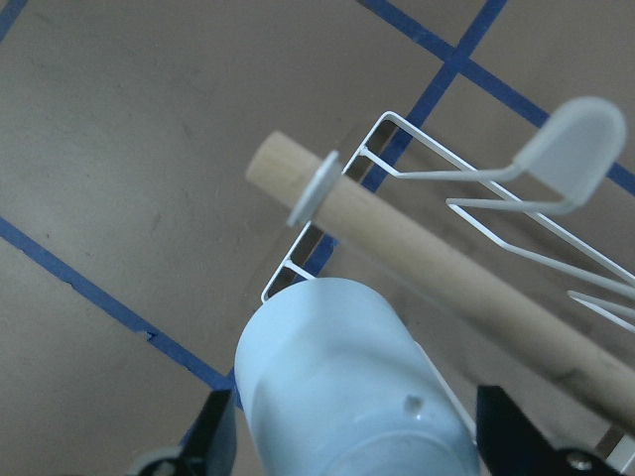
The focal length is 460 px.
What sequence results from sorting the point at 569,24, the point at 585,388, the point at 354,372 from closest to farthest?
the point at 585,388, the point at 354,372, the point at 569,24

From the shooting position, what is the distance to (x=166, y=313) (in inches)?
10.98

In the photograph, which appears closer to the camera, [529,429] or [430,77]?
[529,429]

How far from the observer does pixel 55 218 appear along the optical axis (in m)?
0.279

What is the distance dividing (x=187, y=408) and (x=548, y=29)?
310 millimetres

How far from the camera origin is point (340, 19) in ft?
0.889

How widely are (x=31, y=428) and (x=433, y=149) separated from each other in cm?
29.8

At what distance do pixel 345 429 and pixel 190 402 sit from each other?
0.623 feet

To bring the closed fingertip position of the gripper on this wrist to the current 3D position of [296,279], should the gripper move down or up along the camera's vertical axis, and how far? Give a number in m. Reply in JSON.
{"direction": "up", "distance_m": 0.033}

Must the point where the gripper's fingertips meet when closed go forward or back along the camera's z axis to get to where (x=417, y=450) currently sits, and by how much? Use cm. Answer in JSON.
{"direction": "back", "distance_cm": 4.2}

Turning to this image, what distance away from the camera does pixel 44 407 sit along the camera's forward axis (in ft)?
0.927

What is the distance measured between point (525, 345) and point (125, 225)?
0.242m

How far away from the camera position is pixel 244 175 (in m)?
0.275

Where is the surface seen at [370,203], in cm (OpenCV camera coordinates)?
(1.1, -0.8, 10.1)

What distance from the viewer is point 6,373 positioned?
28.3 cm

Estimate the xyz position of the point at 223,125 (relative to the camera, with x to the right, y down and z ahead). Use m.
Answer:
(-0.057, -0.067, 0.275)

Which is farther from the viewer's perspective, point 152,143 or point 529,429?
point 152,143

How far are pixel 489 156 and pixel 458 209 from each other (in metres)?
0.036

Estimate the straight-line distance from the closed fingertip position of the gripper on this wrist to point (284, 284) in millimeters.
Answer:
123

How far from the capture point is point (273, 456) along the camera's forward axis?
0.132 meters

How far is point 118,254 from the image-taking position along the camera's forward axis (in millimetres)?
279

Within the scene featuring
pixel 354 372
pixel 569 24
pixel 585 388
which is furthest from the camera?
pixel 569 24

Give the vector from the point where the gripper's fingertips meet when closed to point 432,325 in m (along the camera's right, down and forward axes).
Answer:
(0.055, -0.005, 0.114)

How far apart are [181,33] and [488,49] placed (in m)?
0.181

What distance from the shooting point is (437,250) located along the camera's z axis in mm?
101

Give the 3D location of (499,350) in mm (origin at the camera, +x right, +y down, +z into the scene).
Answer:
(107, 67, 274)
